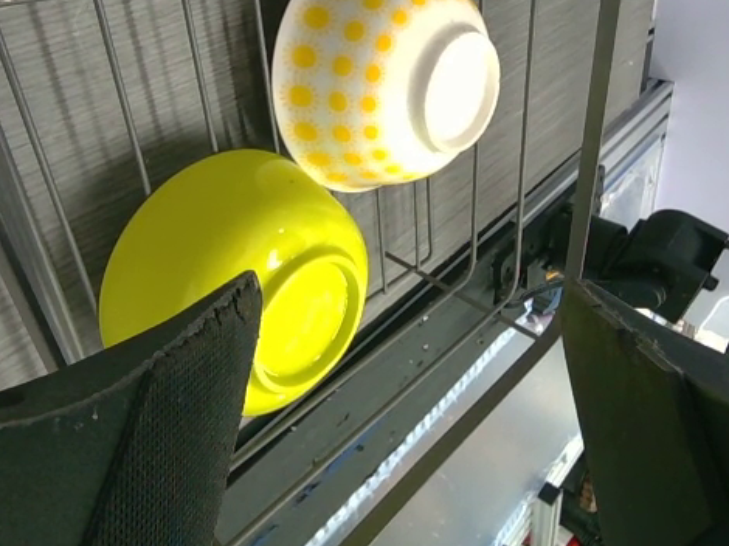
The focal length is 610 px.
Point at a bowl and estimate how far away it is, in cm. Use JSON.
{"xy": [239, 211], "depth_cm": 21.7}
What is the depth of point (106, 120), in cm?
22.4
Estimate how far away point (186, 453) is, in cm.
9.8
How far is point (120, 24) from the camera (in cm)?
21.8
